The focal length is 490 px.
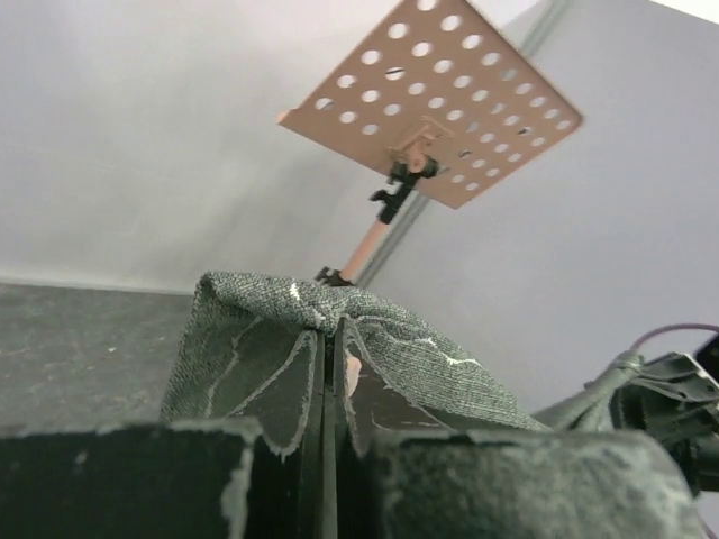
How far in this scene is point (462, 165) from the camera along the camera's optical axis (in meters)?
0.777

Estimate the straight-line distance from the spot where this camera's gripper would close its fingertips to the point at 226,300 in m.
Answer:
0.034

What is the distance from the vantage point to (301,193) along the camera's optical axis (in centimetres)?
103.3

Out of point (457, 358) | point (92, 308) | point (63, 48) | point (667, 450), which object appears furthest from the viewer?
point (92, 308)

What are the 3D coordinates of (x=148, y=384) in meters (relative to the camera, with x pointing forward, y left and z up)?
(0.768, 0.342, -0.187)

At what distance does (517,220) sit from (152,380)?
2.581 feet

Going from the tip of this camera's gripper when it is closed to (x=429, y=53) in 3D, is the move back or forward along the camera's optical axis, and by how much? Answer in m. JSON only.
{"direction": "forward", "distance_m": 0.438}

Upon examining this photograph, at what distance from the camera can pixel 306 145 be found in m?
0.960

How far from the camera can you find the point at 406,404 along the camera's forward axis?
0.279 ft

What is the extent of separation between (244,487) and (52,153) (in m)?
0.844

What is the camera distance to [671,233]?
86.1 centimetres

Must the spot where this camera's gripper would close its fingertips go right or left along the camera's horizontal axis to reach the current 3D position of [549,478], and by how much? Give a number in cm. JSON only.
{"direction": "right", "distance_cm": 2.1}

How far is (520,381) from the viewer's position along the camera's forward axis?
1011 mm

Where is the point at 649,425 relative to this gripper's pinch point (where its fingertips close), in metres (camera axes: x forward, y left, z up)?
(0.299, -0.271, -0.122)

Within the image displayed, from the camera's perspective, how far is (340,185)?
1081 mm

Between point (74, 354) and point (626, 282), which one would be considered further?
point (626, 282)

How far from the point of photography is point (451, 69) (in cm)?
61.2

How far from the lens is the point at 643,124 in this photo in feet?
2.985

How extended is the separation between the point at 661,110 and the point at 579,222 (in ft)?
0.778

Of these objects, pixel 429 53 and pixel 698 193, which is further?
pixel 698 193

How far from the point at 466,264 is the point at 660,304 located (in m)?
0.391

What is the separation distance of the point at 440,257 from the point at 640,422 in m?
0.755

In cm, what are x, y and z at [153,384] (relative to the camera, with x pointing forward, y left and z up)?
(77.3, 33.7, -18.8)

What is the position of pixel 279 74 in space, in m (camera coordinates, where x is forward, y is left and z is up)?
(0.833, 0.140, 0.337)

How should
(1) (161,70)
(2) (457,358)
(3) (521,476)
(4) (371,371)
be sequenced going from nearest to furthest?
(3) (521,476)
(4) (371,371)
(2) (457,358)
(1) (161,70)

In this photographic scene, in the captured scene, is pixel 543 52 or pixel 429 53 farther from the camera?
pixel 543 52

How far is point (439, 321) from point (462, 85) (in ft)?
2.083
